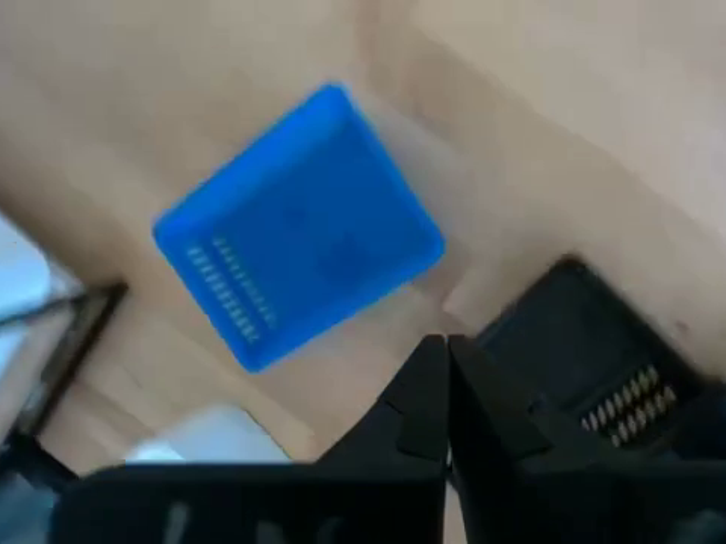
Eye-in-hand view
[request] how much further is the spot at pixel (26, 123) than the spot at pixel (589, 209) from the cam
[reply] about 10.8 cm
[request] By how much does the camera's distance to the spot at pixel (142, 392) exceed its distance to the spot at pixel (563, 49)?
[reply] about 15.5 cm
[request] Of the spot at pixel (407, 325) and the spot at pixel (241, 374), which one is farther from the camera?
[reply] the spot at pixel (241, 374)
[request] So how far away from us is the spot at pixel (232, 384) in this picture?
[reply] about 40.8 cm
